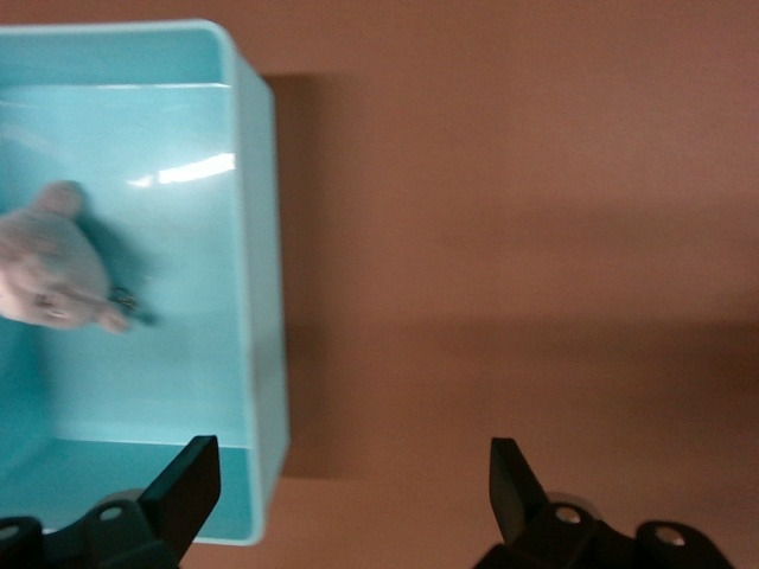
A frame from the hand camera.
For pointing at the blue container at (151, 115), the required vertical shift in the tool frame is up.
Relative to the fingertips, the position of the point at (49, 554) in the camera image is lower.
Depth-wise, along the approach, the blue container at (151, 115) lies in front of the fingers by 19.6 centimeters.
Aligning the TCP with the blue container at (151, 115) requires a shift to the left.
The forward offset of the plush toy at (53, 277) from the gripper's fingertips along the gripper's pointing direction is 13.8 centimeters.
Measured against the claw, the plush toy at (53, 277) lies left.
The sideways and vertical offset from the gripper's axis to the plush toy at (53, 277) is 20.5 centimeters to the left and 5.8 centimeters up.
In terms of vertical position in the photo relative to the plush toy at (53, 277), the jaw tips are further down.
